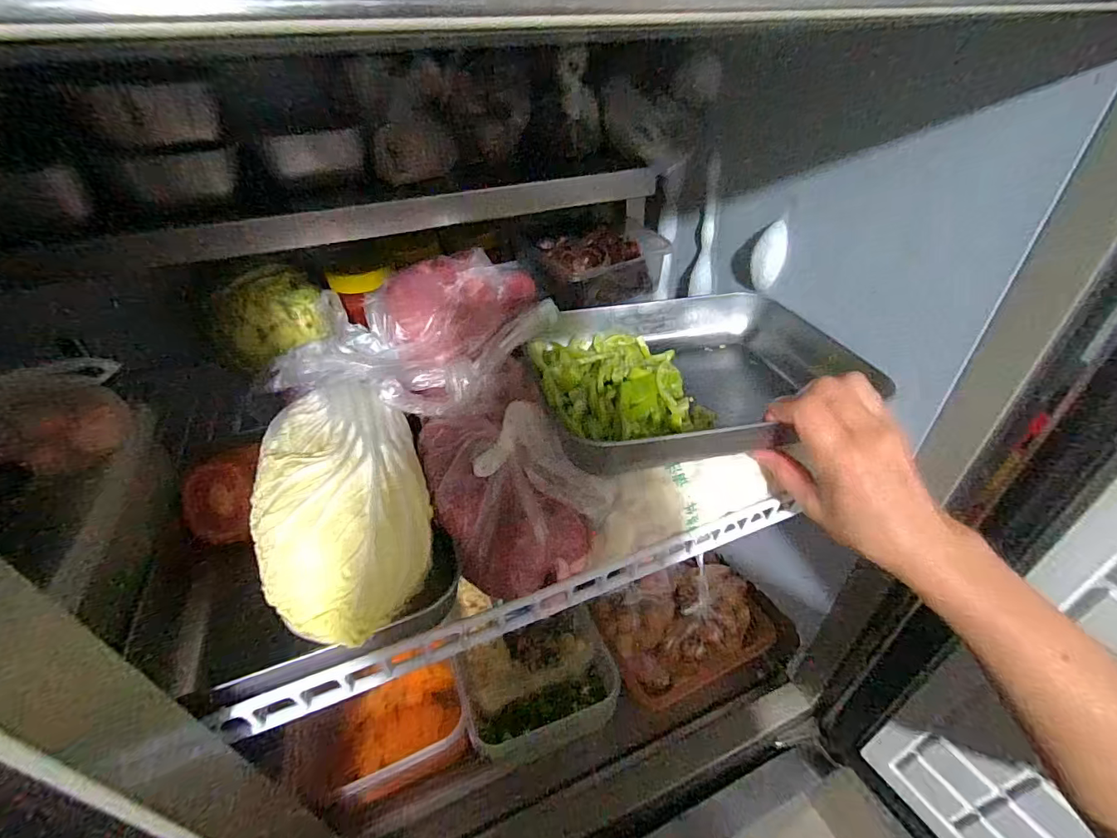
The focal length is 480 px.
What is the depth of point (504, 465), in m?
0.307
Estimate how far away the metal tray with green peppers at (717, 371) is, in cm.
40.4
